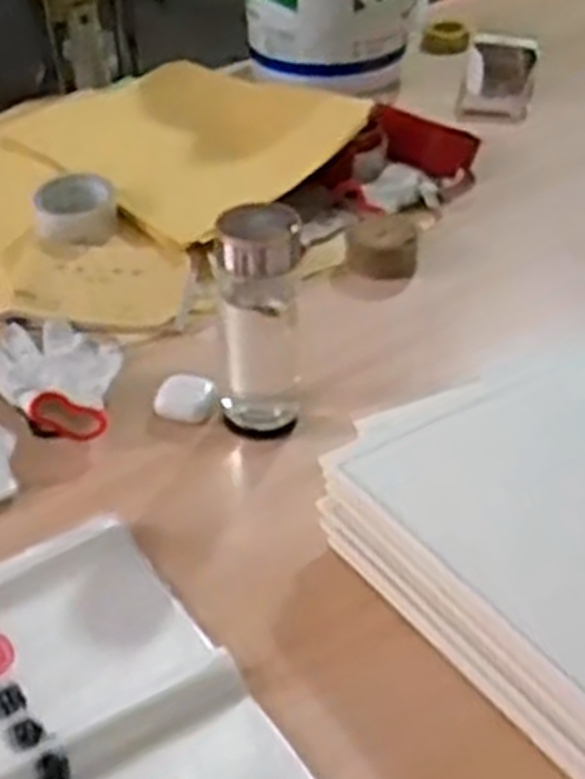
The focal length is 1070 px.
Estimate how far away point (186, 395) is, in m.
0.935
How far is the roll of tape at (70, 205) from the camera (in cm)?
118.5
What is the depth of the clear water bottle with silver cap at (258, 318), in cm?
86.7
